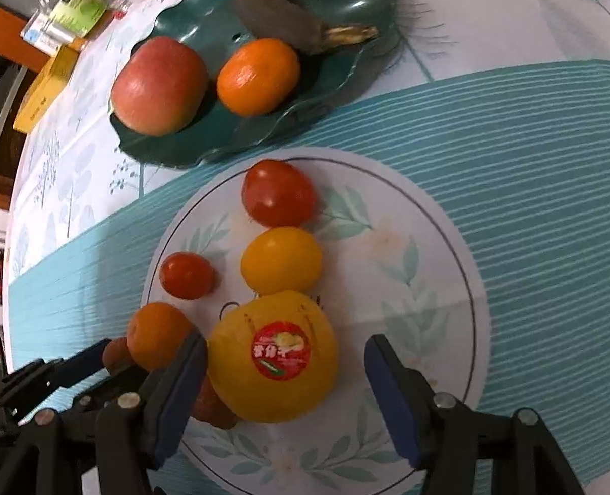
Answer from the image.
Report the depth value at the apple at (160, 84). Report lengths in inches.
5.9 inches

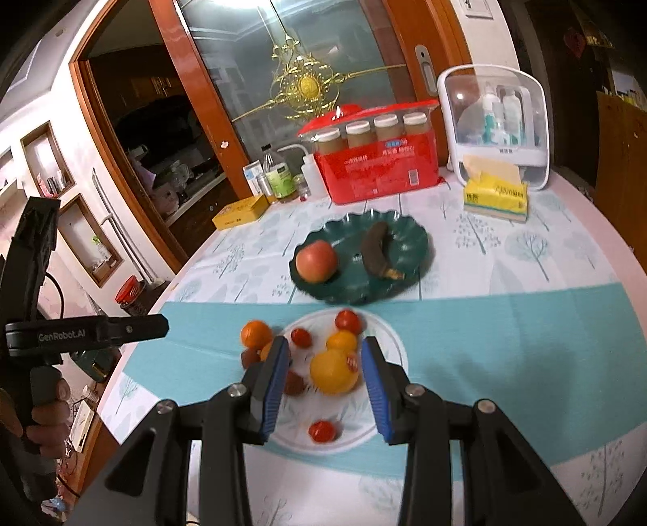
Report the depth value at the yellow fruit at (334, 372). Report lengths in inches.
9.4 inches

